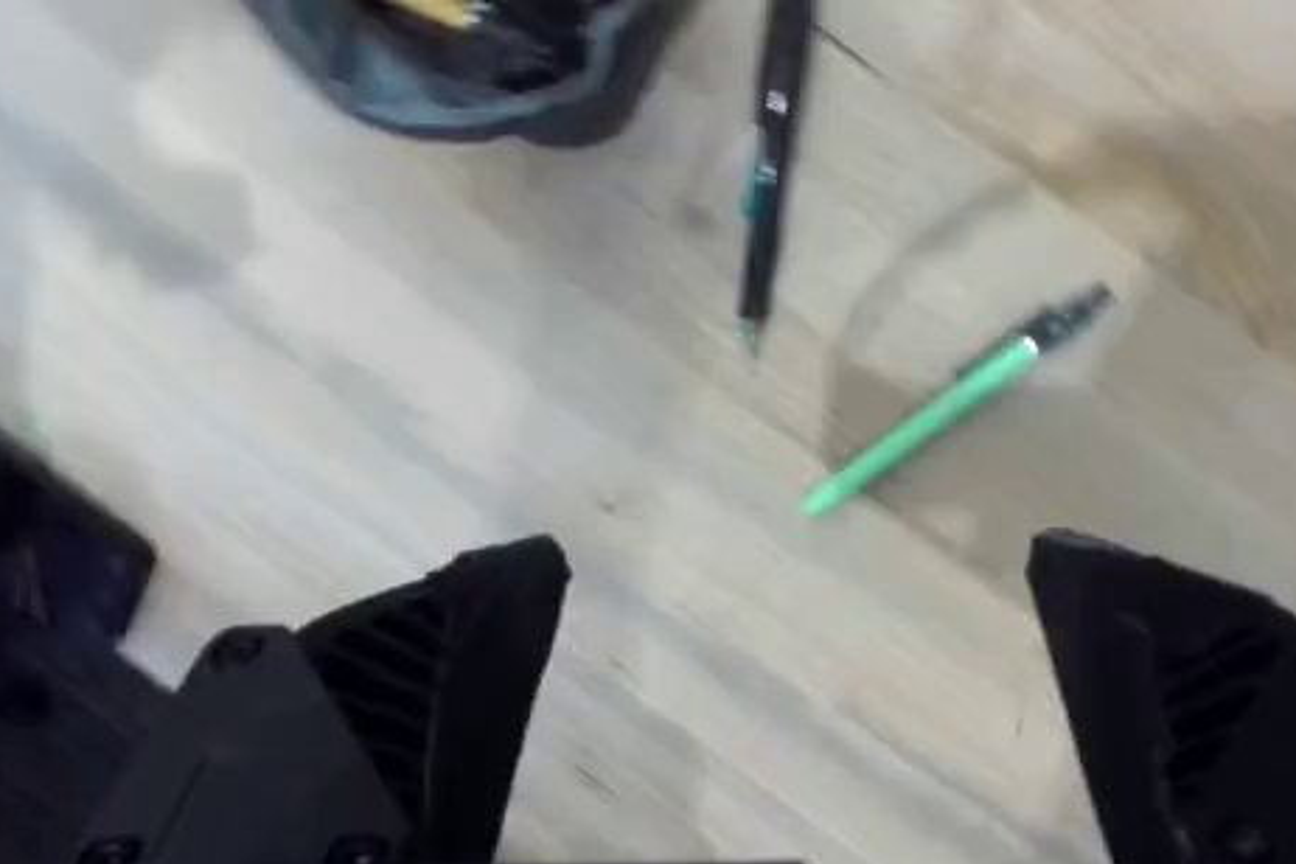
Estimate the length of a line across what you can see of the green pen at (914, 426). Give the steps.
Physical size ≈ 14.4 cm
Edges: (803, 507), (1106, 289)
Size in the image = √((1106 - 803)² + (507 - 289)²) = 373 px
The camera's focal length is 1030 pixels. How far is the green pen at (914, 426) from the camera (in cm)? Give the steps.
Depth = focal length · physical size / size in the image = 1030 · 14.4 / 373 = 39.8 cm
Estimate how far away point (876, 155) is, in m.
0.384
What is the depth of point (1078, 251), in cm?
37.7
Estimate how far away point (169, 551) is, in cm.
51.4
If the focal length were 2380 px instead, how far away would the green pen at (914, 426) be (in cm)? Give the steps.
Depth = focal length · physical size / size in the image = 2380 · 14.4 / 373 = 91.9 cm
